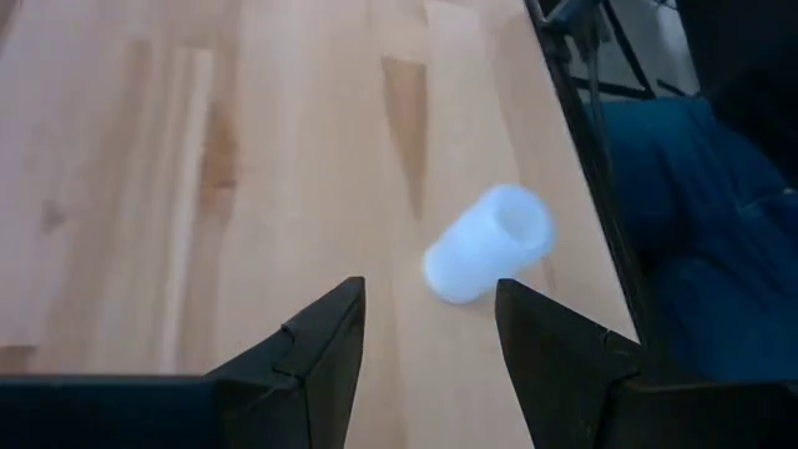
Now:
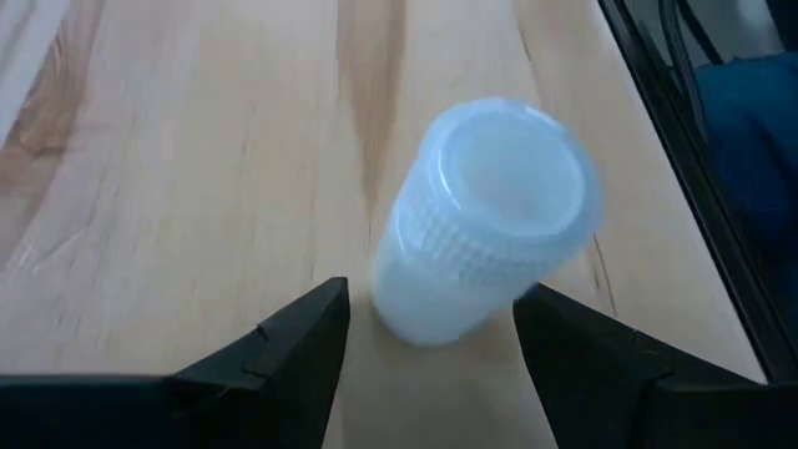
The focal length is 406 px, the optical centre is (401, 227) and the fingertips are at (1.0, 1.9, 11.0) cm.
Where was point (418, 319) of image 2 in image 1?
[452, 287]
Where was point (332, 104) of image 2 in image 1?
[387, 152]
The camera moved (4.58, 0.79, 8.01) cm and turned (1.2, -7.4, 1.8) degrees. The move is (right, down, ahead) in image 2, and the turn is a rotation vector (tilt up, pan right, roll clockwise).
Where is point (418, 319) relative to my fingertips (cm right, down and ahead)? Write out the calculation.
In image 1: (452, 287)
Lens distortion: small
With the camera's turn undone = (452, 287) rotated by (-1.2, 7.4, -1.8) degrees = (509, 295)
Disparity in x = 509 - 418 = 91 px
Pixels from centre = 509 - 401 = 108 px
Depth = (focal length · move right - pixels from centre · move ahead) / disparity = (406 · 4.58 - 108 · 8.01) / 91 = (1859.48 - 865.08) / 91 = 994.4 / 91 = 10.9 cm
Right of the camera = (x - centre x) · depth / focal length = (418 - 401) · 10.9 / 406 = 0.5 cm
Down from the camera = (y - centre y) · depth / focal length = (319 - 227) · 10.9 / 406 = 2.5 cm
From the fingertips = (right, down, depth) - fingertips = (0.5, 2.5, 10.9) - (1.0, 1.9, 11.0) = (-0.5, 0.6, -0.1) cm
Between the fingers? yes
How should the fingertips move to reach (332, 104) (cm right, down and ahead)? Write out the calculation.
In image 1: (387, 152)
Lens distortion: small
With the camera's turn undone = (387, 152) rotated by (-1.2, 7.4, -1.8) degrees = (437, 160)
Disparity in x = 437 - 332 = 105 px
Pixels from centre = 437 - 401 = 36 px
Depth = (focal length · move right - pixels from centre · move ahead) / disparity = (406 · 4.58 - 36 · 8.01) / 105 = (1859.48 - 288.36) / 105 = 1571.12 / 105 = 15.0 cm
Right of the camera = (x - centre x) · depth / focal length = (332 - 401) · 15.0 / 406 = -2.5 cm
Down from the camera = (y - centre y) · depth / focal length = (104 - 227) · 15.0 / 406 = -4.5 cm
From the fingertips = (right, down, depth) - fingertips = (-2.5, -4.5, 15.0) - (1.0, 1.9, 11.0) = (-3.5, -6.4, 4.0) cm
Between the fingers? no
